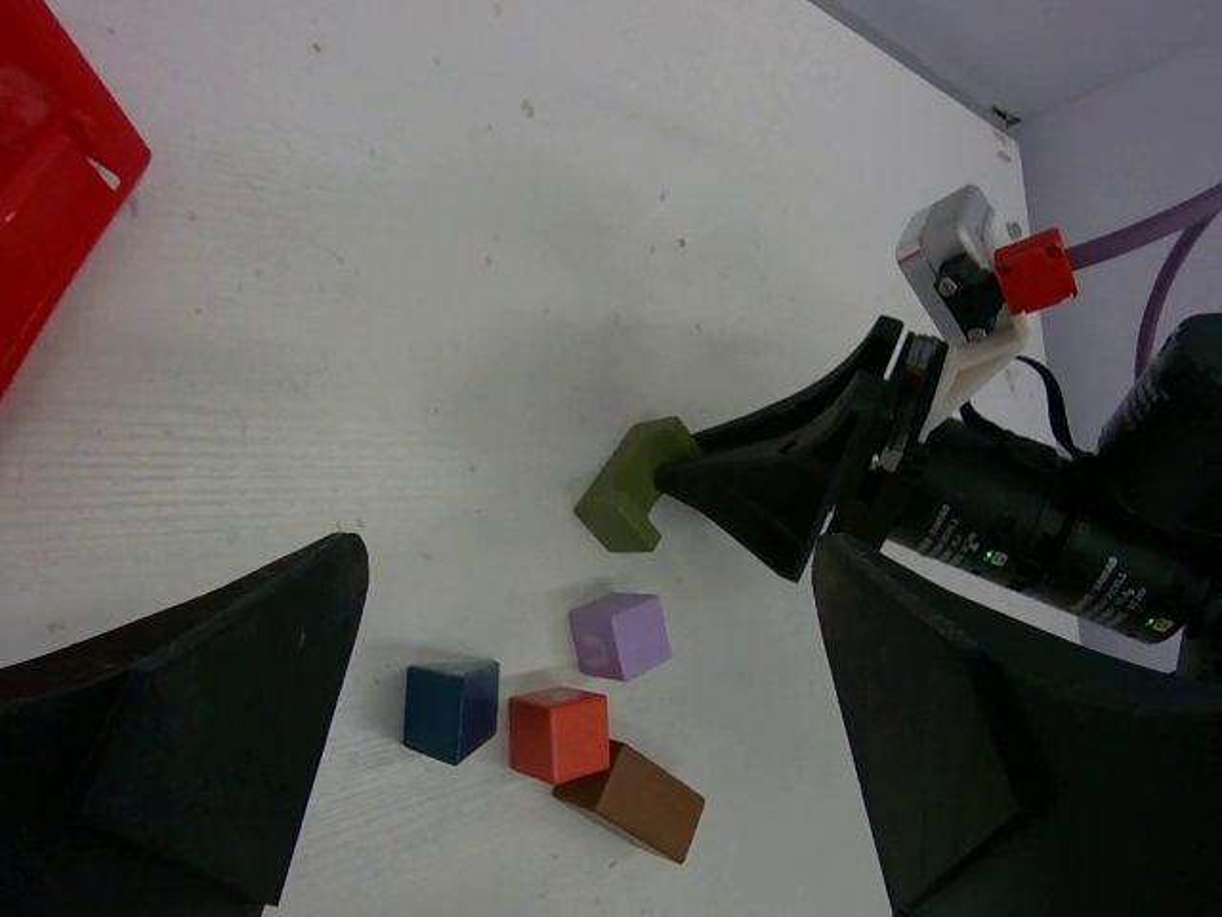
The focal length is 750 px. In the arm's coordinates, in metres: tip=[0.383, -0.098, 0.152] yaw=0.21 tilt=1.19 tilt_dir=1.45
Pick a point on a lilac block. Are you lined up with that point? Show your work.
Lilac block: pixel (621, 640)
Where the gripper would land if lowered vertically: (323, 610)
Gap right in the picture ≈ 0.118 m
Gap up in the picture ≈ -0.010 m
Picture right, in the arm's axes = (cos(yaw), sin(yaw)) = (cos(0.21), sin(0.21)) = (0.978, 0.208)
Picture up, in the arm's axes = (-sin(yaw), cos(yaw)) = (-0.208, 0.978)
Move = gap right · picture right + gap up · picture up = 0.118 · (0.978, 0.208) + (-0.010) · (-0.208, 0.978) = (0.117, 0.015) m
Goal = tip + move = (0.383, -0.098) + (0.117, 0.015) = (0.500, -0.083) m
Length of the move = √(0.117² + 0.015²) = 0.118 m
Lined up (within 0.02 m)? 0.118 ≥ 0.02, so no
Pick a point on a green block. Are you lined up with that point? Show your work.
Green block: pixel (617, 505)
Where the gripper would land if lowered vertically: (323, 610)
Gap right in the picture ≈ 0.114 m
Gap up in the picture ≈ 0.047 m
Picture right, in the arm's axes = (cos(yaw), sin(yaw)) = (cos(0.21), sin(0.21)) = (0.978, 0.208)
Picture up, in the arm's axes = (-sin(yaw), cos(yaw)) = (-0.208, 0.978)
Move = gap right · picture right + gap up · picture up = 0.114 · (0.978, 0.208) + 0.047 · (-0.208, 0.978) = (0.102, 0.070) m
Goal = tip + move = (0.383, -0.098) + (0.102, 0.070) = (0.485, -0.028) m
Length of the move = √(0.102² + 0.070²) = 0.124 m
Lined up (within 0.02 m)? 0.124 ≥ 0.02, so no
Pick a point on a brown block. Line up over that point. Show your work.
Brown block: pixel (634, 797)
Where the gripper would land if lowered vertically: (323, 610)
Gap right in the picture ≈ 0.129 m
Gap up in the picture ≈ -0.075 m
Picture right, in the arm's axes = (cos(yaw), sin(yaw)) = (cos(0.21), sin(0.21)) = (0.978, 0.208)
Picture up, in the arm's axes = (-sin(yaw), cos(yaw)) = (-0.208, 0.978)
Move = gap right · picture right + gap up · picture up = 0.129 · (0.978, 0.208) + (-0.075) · (-0.208, 0.978) = (0.142, -0.047) m
Goal = tip + move = (0.383, -0.098) + (0.142, -0.047) = (0.525, -0.145) m
Length of the move = √(0.142² + (-0.047)²) = 0.150 m
Lined up before moving (within 0.02 m)? 0.150 ≥ 0.02, so no
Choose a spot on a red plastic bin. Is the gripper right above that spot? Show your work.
Red plastic bin: pixel (73, 157)
Where the gripper would land if lowered vertically: (323, 610)
Gap right in the picture ≈ -0.092 m
Gap up in the picture ≈ 0.113 m
Picture right, in the arm's axes = (cos(yaw), sin(yaw)) = (cos(0.21), sin(0.21)) = (0.978, 0.208)
Picture up, in the arm's axes = (-sin(yaw), cos(yaw)) = (-0.208, 0.978)
Move = gap right · picture right + gap up · picture up = -0.092 · (0.978, 0.208) + 0.113 · (-0.208, 0.978) = (-0.113, 0.091) m
Goal = tip + move = (0.383, -0.098) + (-0.113, 0.091) = (0.270, -0.007) m
Length of the move = √((-0.113)² + 0.091²) = 0.145 m
Lined up (within 0.02 m)? 0.145 ≥ 0.02, so no
